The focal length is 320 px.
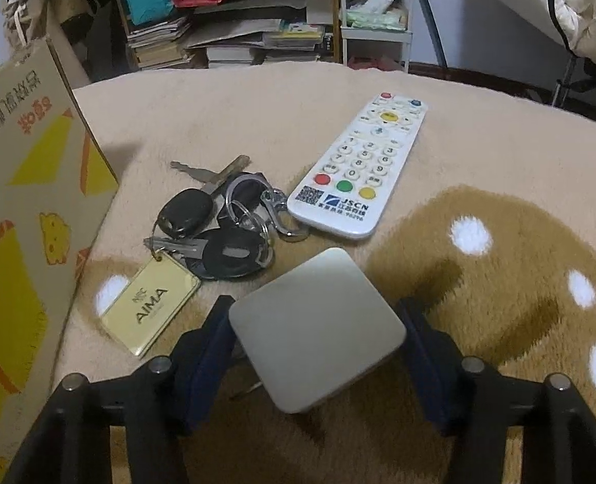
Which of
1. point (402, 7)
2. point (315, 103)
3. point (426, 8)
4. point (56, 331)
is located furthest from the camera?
point (426, 8)

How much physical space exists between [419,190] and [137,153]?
0.192 m

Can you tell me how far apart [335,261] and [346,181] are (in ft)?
0.164

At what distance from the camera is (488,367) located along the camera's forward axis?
68 millimetres

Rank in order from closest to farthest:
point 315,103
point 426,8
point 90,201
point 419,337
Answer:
1. point 419,337
2. point 90,201
3. point 315,103
4. point 426,8

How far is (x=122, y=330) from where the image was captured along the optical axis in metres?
0.126

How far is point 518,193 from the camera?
0.500 feet

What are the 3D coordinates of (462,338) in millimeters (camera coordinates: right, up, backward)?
(67, -41, -113)

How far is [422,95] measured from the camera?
0.228 m

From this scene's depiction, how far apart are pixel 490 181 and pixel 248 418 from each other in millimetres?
176

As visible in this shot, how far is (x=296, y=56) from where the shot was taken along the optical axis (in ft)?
2.738

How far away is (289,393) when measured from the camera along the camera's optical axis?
0.299ft

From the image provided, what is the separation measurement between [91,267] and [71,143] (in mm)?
68

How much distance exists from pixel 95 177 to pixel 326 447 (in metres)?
0.178

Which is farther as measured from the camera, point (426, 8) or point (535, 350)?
point (426, 8)

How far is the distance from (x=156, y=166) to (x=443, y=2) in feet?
3.665

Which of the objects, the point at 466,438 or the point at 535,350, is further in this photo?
the point at 535,350

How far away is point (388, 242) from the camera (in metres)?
0.145

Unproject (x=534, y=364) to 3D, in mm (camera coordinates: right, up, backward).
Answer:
(99, -55, -100)

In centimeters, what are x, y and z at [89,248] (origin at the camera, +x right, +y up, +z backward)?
(-11.8, -0.6, -15.2)

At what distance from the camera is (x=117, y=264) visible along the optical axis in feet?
0.487

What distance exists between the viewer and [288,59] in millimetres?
850

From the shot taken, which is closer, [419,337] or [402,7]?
[419,337]
